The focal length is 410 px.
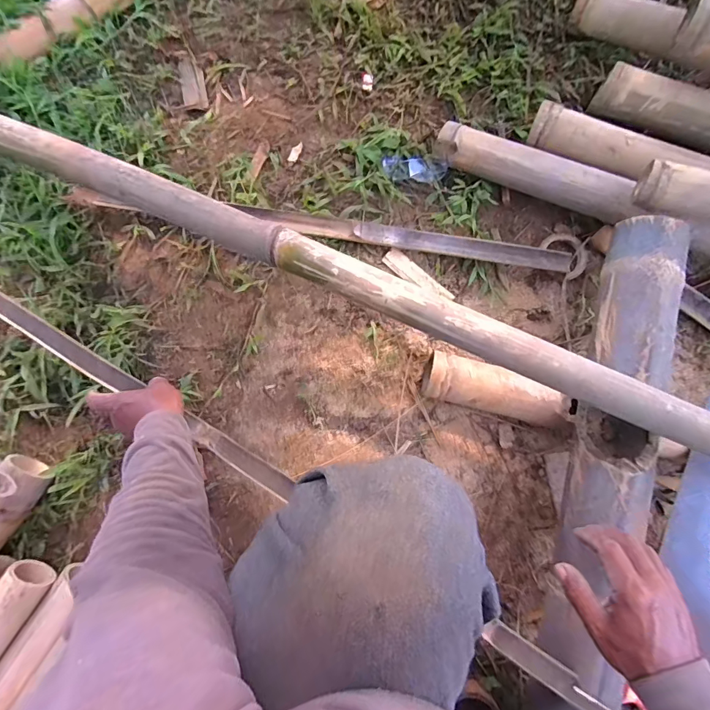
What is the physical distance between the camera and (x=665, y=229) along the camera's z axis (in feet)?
1.786

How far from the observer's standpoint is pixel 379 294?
1.669 feet

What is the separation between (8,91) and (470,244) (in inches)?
33.40

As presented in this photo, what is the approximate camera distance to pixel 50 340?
589mm

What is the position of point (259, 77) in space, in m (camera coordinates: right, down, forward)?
(-0.181, -0.530, 0.780)

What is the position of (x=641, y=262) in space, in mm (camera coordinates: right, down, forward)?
(379, -123, 538)

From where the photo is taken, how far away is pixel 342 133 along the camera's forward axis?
76.0 centimetres

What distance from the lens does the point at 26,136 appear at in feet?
1.929

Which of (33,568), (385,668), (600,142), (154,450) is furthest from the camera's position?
(600,142)

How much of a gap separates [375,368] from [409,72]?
583 millimetres

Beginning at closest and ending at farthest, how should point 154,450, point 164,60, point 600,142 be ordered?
point 154,450
point 600,142
point 164,60

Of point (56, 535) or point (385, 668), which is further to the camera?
point (56, 535)

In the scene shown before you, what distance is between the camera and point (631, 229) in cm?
56.2

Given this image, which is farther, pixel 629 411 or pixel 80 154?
pixel 80 154

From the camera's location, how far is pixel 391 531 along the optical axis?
22.9 centimetres

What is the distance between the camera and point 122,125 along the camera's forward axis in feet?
2.366

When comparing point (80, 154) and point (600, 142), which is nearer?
point (80, 154)

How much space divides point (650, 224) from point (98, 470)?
86.8cm

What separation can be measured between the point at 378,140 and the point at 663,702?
31.66 inches

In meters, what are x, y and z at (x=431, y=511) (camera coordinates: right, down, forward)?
(0.045, 0.091, 0.242)

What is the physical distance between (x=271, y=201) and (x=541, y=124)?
1.577ft

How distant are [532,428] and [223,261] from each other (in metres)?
0.573

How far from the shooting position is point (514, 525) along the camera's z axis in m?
0.625
